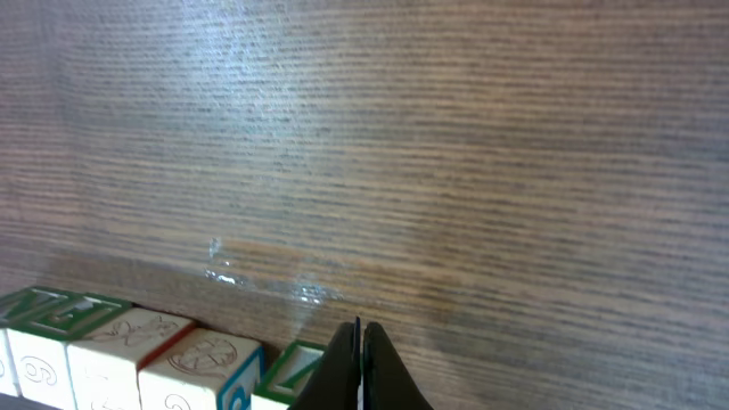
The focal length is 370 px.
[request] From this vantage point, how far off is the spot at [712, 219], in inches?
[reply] Roughly 3.6in.
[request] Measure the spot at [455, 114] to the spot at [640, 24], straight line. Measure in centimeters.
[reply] Somewhere around 4.7cm.
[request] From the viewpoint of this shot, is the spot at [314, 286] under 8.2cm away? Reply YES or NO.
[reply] NO
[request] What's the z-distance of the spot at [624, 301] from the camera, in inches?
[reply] 4.0in or so.
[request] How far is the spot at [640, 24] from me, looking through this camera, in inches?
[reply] That's 3.5in.
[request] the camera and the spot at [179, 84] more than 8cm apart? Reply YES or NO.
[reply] YES
